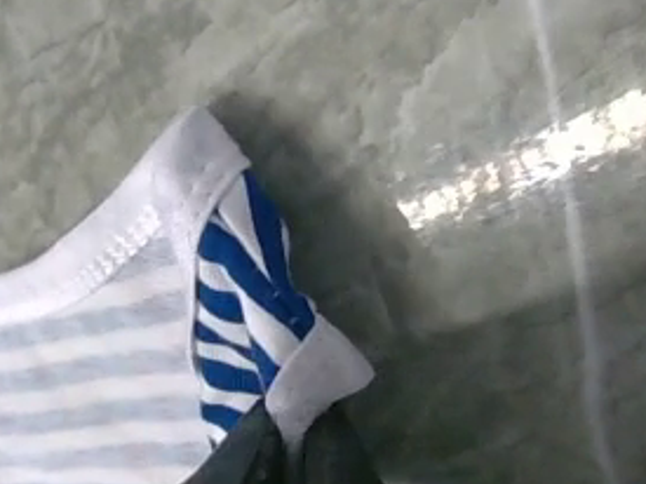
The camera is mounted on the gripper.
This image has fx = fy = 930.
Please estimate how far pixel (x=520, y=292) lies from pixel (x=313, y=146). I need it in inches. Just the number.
1.5
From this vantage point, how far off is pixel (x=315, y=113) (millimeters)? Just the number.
135
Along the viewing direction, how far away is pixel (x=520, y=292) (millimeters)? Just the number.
123
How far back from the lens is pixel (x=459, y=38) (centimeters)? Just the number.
11.9
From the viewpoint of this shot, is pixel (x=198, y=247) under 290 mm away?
Yes.
